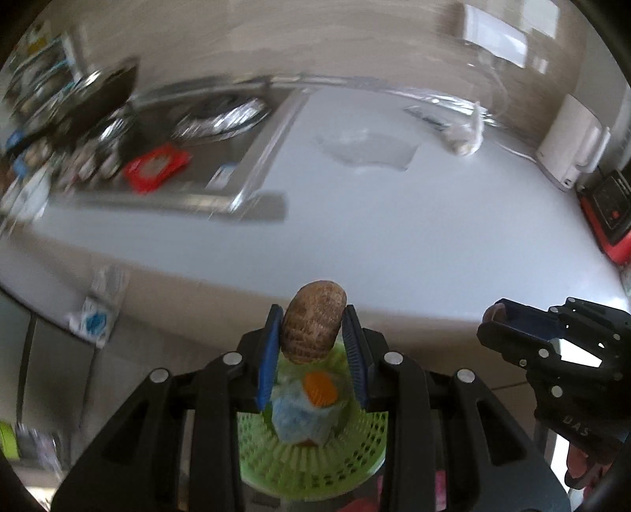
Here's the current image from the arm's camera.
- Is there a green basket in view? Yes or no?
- yes
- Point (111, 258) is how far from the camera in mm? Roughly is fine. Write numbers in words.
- two hundred thirty-six millimetres
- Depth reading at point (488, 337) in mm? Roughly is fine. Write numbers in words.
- one hundred fourteen millimetres
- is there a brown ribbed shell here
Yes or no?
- yes
